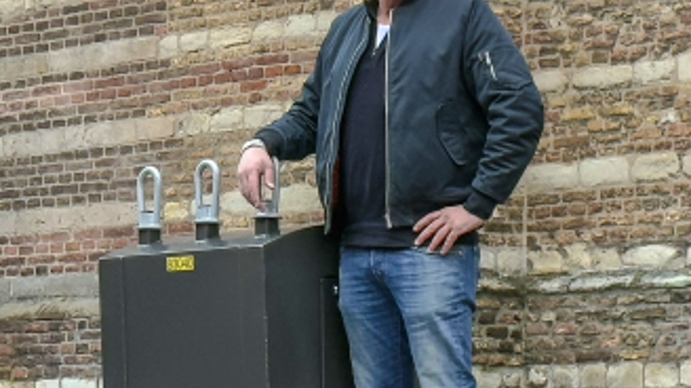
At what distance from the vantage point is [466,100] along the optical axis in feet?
26.9

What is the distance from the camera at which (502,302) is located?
41.3 feet

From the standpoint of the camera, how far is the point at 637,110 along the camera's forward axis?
12363 mm

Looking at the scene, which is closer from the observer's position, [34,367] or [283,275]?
[283,275]

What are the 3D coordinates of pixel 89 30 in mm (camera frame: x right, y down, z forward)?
(-1557, -993, 14633)

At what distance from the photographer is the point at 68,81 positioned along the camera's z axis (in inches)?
580

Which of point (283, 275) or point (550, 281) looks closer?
point (283, 275)

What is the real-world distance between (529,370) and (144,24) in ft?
11.0

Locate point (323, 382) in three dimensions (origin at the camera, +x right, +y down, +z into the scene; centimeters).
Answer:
(-8, 66, 837)

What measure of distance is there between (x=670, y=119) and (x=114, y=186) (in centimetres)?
375

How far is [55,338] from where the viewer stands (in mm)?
14501

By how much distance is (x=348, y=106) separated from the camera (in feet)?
27.2

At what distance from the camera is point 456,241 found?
8.06 metres

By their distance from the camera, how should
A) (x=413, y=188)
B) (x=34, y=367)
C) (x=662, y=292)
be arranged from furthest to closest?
(x=34, y=367) > (x=662, y=292) > (x=413, y=188)

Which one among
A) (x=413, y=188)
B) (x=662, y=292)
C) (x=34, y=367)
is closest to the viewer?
(x=413, y=188)

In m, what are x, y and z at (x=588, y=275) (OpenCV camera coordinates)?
(1.26, 0.42, 12.46)

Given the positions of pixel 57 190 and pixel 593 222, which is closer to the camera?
pixel 593 222

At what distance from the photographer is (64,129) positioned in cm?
1475

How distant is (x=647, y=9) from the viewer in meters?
12.4

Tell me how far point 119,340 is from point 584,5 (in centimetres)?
472

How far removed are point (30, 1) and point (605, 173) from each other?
14.1ft

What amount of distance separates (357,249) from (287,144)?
1.89 ft

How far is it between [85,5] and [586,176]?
3716 mm
